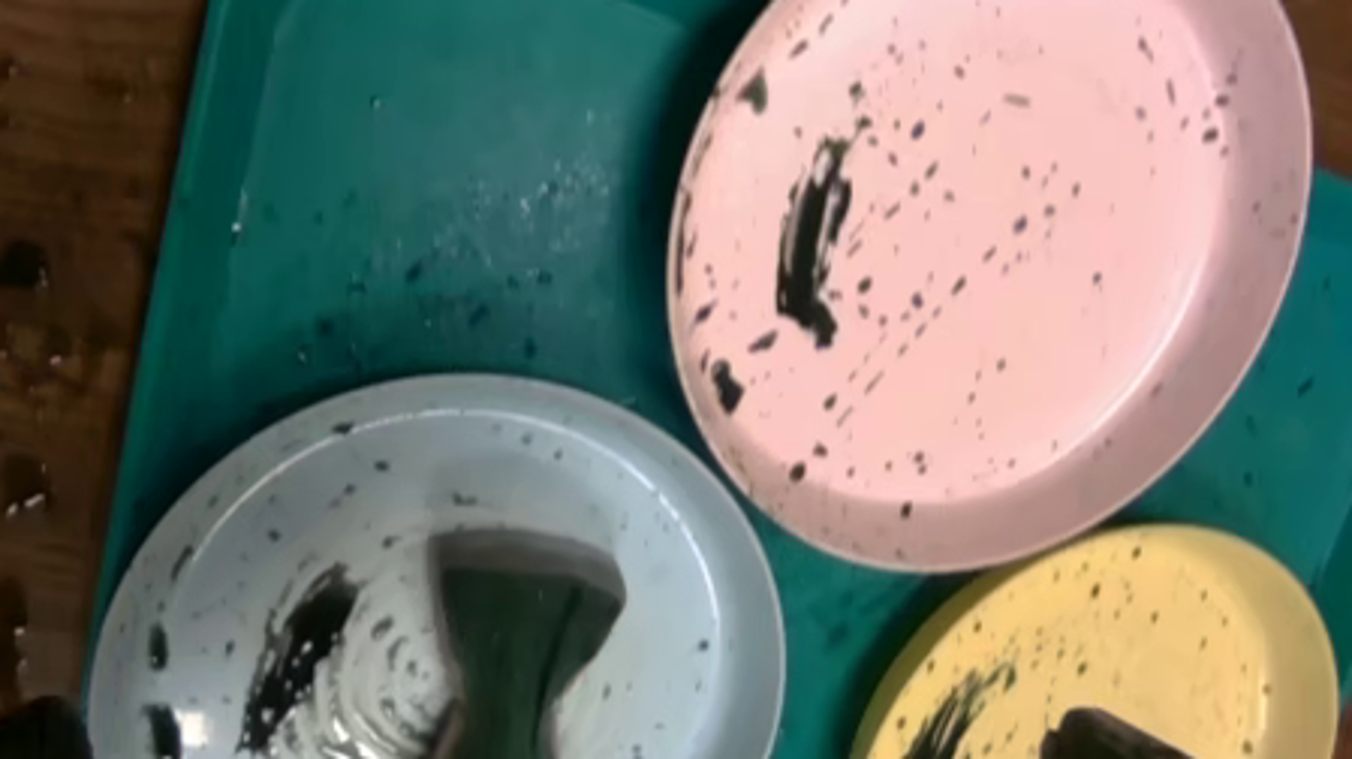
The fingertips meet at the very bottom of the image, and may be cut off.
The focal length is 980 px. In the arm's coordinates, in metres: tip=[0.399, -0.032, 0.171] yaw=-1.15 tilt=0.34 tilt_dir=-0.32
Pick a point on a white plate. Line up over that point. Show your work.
White plate: at (404, 462)
Spot straight below the gripper: (413, 402)
Error right in the picture ≈ -0.002 m
Error up in the picture ≈ -0.017 m
Picture right, in the arm's axes = (cos(yaw), sin(yaw)) = (cos(-1.15), sin(-1.15)) = (0.408, -0.913)
Picture up, in the arm's axes = (-sin(yaw), cos(yaw)) = (0.913, 0.408)
Move = error right · picture right + error up · picture up = -0.002 · (0.408, -0.913) + (-0.017) · (0.913, 0.408) = (-0.016, -0.005) m
Target = tip + move = (0.399, -0.032) + (-0.016, -0.005) = (0.383, -0.037) m
Distance to move = √((-0.016)² + (-0.005)²) = 0.017 m
Lined up to begin with (within 0.02 m)? 0.017 < 0.02, so yes
